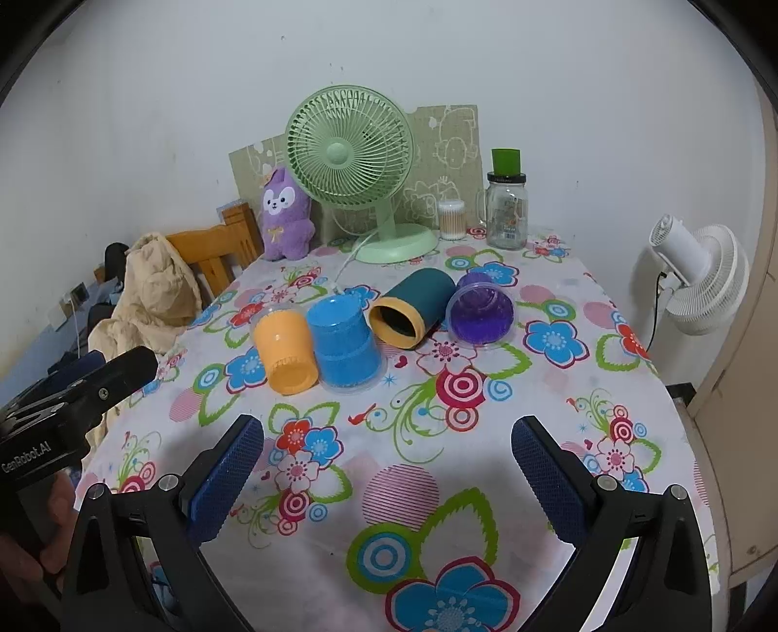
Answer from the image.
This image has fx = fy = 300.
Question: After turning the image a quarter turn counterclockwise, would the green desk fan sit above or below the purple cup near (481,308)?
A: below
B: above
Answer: A: below

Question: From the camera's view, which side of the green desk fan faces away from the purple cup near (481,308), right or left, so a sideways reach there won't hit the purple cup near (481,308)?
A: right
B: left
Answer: B: left

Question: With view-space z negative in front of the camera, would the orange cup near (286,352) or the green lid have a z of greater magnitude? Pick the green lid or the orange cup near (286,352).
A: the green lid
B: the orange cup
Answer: A: the green lid

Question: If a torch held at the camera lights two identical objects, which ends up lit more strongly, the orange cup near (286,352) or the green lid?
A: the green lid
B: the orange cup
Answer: B: the orange cup

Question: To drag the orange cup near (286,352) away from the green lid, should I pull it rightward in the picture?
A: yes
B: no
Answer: B: no

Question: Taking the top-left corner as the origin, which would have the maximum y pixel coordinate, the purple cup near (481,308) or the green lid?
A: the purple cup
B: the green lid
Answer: A: the purple cup

